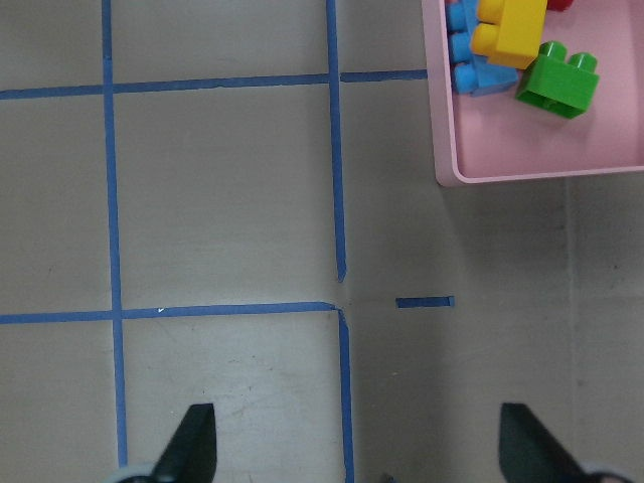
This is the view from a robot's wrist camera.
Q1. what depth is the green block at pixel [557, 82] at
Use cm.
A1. 44.9 cm

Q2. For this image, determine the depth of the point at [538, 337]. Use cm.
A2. 48.7 cm

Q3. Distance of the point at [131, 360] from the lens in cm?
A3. 49.4 cm

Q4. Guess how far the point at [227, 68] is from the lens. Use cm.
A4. 49.3 cm

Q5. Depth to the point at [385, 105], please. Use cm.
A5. 49.0 cm

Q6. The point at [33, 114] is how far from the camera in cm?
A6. 49.6 cm

